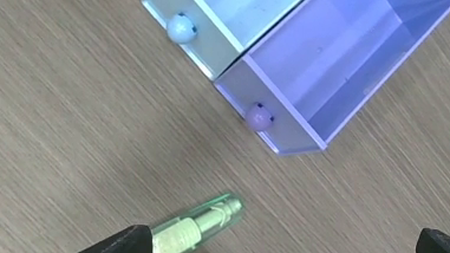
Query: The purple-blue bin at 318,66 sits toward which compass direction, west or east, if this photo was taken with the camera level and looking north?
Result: east
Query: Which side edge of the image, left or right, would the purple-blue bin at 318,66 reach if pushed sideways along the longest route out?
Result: left
